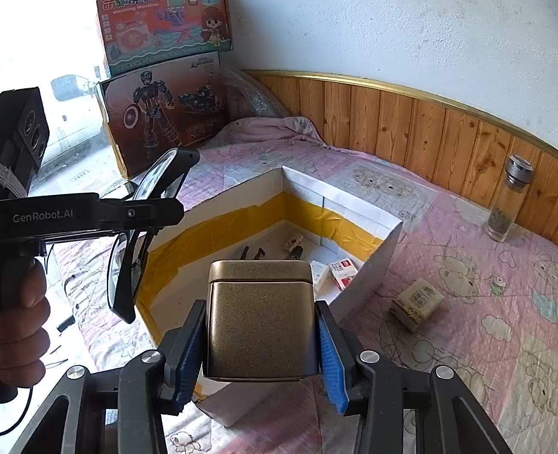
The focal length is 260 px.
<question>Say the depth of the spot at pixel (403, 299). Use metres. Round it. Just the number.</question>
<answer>0.33</answer>
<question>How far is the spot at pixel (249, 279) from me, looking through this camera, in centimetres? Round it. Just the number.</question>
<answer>11</answer>
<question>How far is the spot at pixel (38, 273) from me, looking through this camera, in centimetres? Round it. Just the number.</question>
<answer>12</answer>
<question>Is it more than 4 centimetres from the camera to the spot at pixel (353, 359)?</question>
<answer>Yep.</answer>
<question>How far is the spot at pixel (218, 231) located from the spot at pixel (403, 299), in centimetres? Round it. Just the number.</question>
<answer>29</answer>
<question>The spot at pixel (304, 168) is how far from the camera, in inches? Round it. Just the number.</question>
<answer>27</answer>
